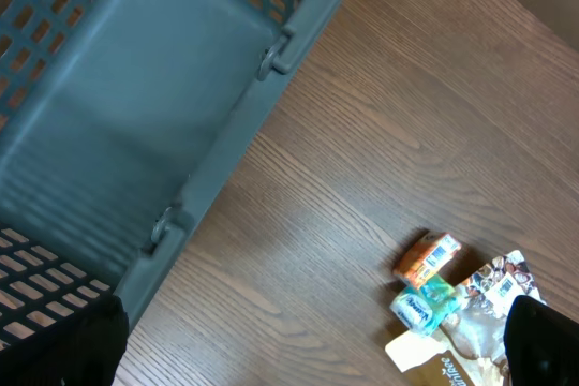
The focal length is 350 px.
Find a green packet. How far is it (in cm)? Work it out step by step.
Position in the image: (421, 306)
Edge pixels: (405, 323), (447, 283)
Apparent size = √((447 − 405)² + (323 − 283)²) = 58 px
Physical size ≈ 7.1 cm
Distance from the camera = focal length × physical size / apparent size = 350 × 7.1 / 58 = 42.8 cm
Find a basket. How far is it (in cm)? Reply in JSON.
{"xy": [117, 92], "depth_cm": 40.9}
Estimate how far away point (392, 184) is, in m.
0.459
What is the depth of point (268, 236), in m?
0.443
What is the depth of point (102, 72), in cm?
40.8
